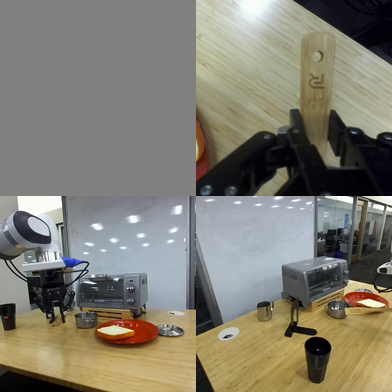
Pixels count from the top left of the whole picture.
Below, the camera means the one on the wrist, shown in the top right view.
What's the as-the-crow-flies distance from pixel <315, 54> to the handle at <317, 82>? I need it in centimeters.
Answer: 2.0
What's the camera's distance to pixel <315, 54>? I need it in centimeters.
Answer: 14.5
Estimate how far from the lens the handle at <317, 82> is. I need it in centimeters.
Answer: 14.8
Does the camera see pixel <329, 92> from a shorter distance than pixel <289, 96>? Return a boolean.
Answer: True
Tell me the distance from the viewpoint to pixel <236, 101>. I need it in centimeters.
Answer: 27.9
